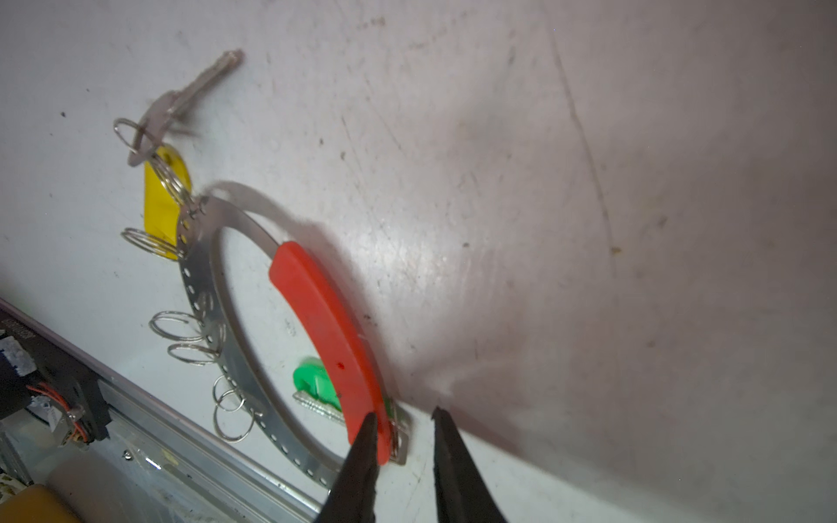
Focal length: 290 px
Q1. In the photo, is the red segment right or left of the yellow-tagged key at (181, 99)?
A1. right

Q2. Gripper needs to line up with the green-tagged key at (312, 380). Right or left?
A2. left

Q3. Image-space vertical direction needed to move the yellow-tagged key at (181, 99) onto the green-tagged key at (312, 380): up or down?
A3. down

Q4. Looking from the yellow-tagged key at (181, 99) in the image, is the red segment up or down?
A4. down

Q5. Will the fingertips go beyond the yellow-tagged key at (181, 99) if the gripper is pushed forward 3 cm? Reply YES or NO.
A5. NO.

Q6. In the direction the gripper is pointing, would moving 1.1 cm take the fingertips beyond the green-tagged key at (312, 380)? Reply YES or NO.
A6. NO.

